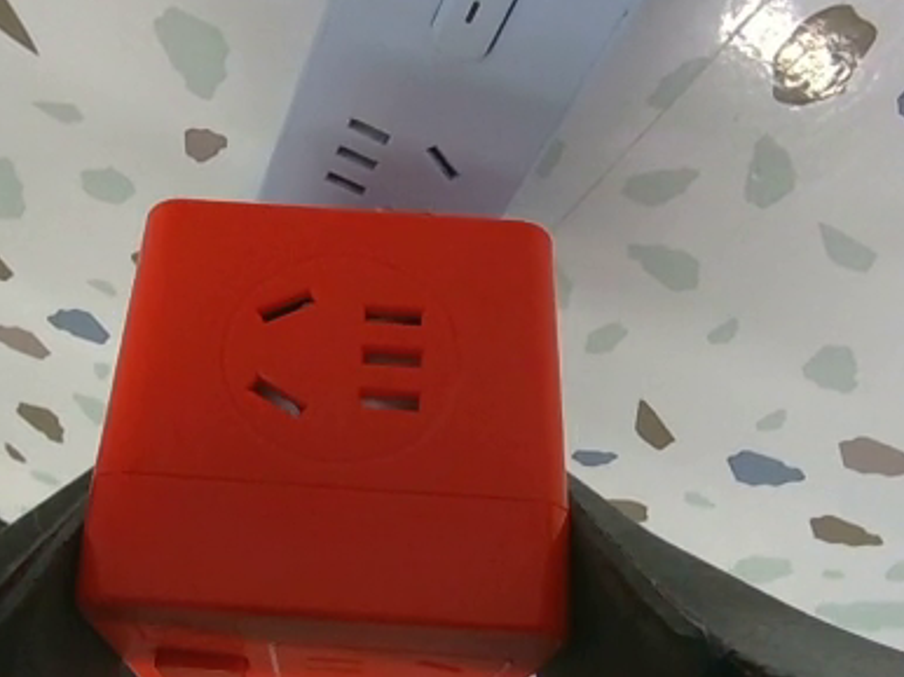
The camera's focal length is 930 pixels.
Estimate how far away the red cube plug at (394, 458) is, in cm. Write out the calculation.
Real size ≈ 5.8 cm
Opposite edges: (101, 441), (564, 469)
Size in the image = √((564 - 101)² + (469 - 441)²) = 464 px
Depth = focal length × real size / size in the image = 930 × 5.8 / 464 = 11.6 cm
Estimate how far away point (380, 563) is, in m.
0.109
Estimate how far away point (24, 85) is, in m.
0.212
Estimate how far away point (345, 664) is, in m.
0.122
